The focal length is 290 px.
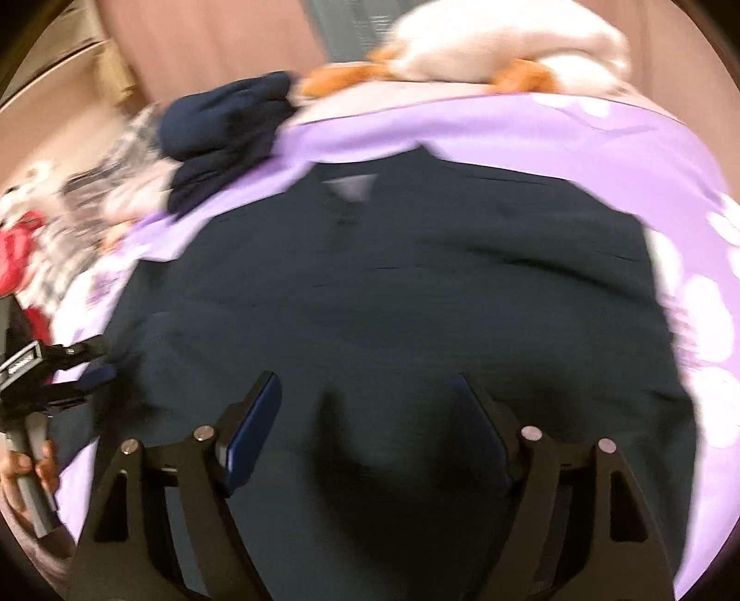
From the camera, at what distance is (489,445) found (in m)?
0.07

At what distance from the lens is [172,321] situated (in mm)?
253

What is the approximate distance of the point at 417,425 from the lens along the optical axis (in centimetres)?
13.5

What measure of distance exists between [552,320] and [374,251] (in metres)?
0.15

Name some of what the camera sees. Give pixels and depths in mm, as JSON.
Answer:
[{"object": "collar", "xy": [352, 190], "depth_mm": 314}]

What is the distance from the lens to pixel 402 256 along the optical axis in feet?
0.73

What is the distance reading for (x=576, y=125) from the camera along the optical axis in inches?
10.03

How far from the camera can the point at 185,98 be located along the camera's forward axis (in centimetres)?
41.0

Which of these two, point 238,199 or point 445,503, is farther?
point 238,199

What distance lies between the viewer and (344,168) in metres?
0.35

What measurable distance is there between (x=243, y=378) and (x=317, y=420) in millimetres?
70

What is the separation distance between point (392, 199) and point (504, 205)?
4.40 inches

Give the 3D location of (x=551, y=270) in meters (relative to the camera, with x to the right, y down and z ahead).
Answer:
(0.122, -0.021, 0.163)

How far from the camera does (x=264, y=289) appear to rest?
251 millimetres

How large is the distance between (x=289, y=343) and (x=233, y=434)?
129 mm

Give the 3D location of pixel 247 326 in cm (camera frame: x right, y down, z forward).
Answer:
(-10.3, 2.0, 22.1)

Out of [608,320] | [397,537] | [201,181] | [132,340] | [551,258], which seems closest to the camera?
[397,537]

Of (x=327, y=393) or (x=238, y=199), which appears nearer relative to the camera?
(x=327, y=393)
